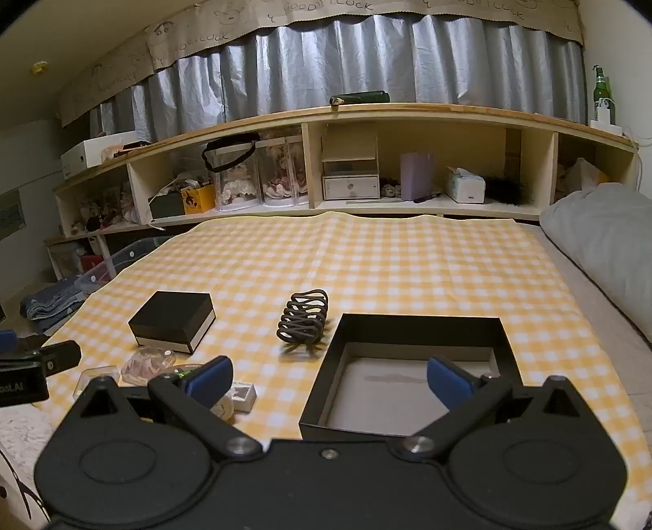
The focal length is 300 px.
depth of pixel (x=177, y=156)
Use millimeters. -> The camera is 1060 millimeters from pixel (x=177, y=156).
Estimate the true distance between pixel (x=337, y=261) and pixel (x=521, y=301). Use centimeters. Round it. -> It comes to 35 centimeters.
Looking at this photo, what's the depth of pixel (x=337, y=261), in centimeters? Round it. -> Somewhere near 60 centimeters.
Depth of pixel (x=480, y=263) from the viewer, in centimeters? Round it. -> It's roughly 54 centimeters from the lens.
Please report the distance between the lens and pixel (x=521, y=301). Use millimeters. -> Pixel (x=521, y=301) sits about 429 millimeters away.
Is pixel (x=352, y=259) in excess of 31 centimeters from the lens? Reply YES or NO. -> YES
